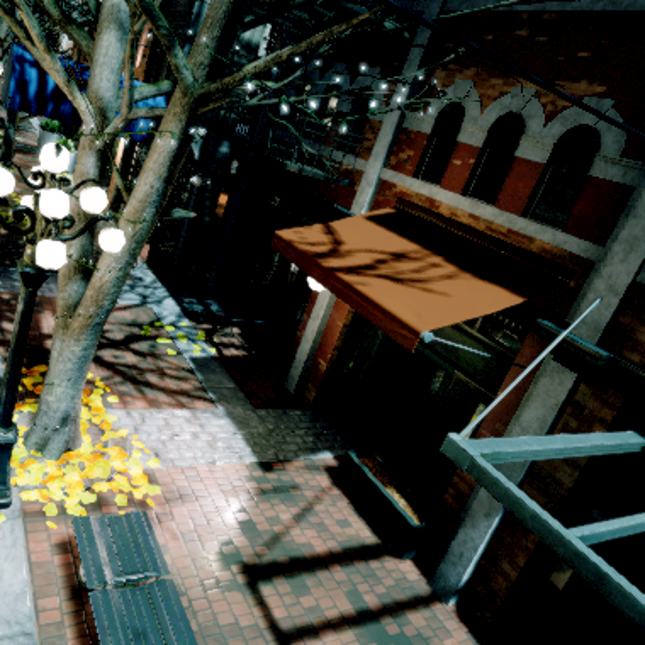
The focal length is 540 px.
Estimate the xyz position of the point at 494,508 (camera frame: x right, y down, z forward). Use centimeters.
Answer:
(179, 198, 628)

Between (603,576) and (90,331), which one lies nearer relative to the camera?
(603,576)

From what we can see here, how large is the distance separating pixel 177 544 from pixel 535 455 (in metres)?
3.76

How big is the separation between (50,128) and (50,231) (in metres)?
21.9

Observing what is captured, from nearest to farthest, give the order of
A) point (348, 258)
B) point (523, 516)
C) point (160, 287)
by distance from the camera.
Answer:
point (523, 516), point (348, 258), point (160, 287)

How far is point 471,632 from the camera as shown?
6.46m

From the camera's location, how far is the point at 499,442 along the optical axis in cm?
400

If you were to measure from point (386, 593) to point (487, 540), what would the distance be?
4.19ft

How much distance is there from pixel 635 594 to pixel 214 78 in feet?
14.7

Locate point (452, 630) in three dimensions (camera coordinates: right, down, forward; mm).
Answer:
(1349, 3328, 6364)

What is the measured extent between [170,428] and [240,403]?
1591 mm

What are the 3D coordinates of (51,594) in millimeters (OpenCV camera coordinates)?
(-2449, 2442, 4725)

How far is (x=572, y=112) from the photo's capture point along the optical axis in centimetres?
652

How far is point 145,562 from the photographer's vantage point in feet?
15.5

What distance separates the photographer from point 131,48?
4308 millimetres

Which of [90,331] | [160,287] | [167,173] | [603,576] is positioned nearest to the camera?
[603,576]

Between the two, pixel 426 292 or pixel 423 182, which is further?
pixel 423 182

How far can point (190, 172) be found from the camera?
39.6ft

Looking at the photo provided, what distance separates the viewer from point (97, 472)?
20.4 feet

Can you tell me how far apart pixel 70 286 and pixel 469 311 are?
428 centimetres

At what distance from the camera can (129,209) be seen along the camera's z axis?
198 inches

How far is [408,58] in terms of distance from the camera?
8350 millimetres

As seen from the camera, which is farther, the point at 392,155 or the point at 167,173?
the point at 392,155
